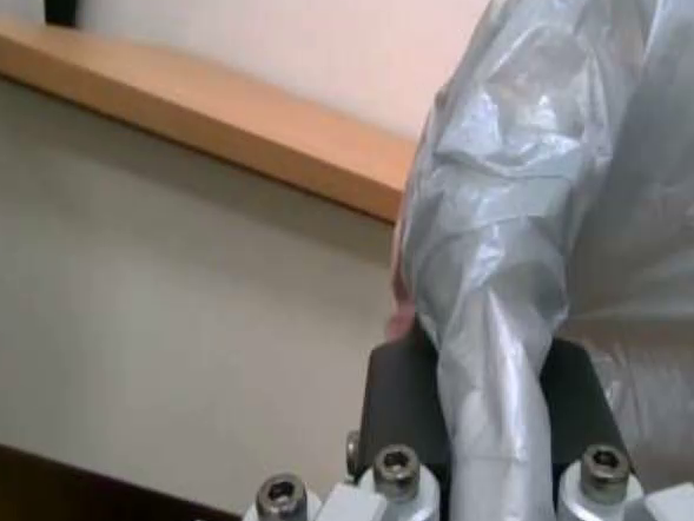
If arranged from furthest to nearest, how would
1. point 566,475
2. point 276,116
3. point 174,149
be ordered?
1. point 276,116
2. point 174,149
3. point 566,475

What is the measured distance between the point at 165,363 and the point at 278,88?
35.2 centimetres

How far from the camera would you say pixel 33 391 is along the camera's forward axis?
12.70 inches

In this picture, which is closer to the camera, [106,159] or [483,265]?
[483,265]

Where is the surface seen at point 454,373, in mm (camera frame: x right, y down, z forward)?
(21, 17, 111)

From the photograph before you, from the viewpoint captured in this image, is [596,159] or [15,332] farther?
[15,332]

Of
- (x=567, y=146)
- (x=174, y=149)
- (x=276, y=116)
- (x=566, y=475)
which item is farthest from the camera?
(x=276, y=116)

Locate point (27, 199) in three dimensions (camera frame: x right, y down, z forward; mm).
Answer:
(-155, -21, 304)

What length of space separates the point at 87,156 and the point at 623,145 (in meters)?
0.253

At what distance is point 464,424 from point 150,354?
0.243 m

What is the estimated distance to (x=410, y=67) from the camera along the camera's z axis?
0.609 metres

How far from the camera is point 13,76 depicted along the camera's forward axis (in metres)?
0.282

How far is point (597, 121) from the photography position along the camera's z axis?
12.0cm

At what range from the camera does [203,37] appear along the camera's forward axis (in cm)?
61.8

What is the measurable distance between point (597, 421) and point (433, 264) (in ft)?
0.137

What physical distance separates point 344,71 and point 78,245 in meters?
0.363

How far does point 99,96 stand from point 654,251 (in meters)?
0.239

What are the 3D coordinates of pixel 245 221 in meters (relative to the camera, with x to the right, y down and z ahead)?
(-0.049, -0.014, 0.297)

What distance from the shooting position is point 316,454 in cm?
31.7

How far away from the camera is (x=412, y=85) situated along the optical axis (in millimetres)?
611

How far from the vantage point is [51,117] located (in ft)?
0.969

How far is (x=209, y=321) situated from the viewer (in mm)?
308

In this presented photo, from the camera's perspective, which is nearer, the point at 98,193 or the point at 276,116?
the point at 98,193
